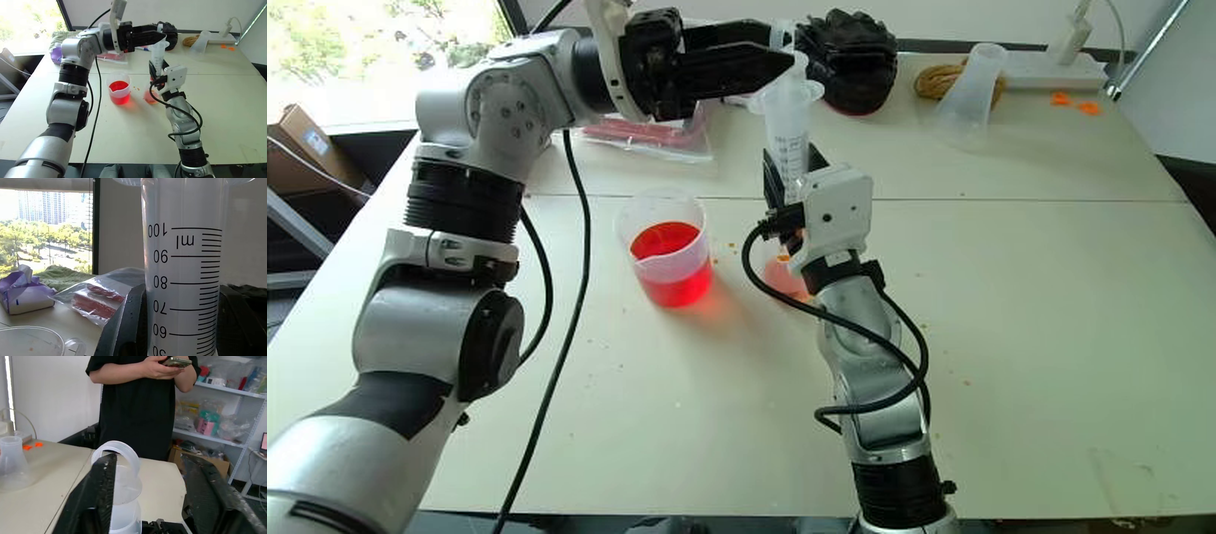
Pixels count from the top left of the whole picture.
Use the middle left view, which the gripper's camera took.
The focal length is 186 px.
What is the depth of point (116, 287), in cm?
44.0
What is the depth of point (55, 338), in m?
0.184
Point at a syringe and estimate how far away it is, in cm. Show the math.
Location: (182, 307)
Opposite edges: (145, 278), (219, 278)
Apparent size = 219 − 145 = 74 px
True size ≈ 3.0 cm
Distance = focal length × true size / apparent size = 186 × 3.0 / 74 = 7.5 cm
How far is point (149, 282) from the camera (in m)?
0.077
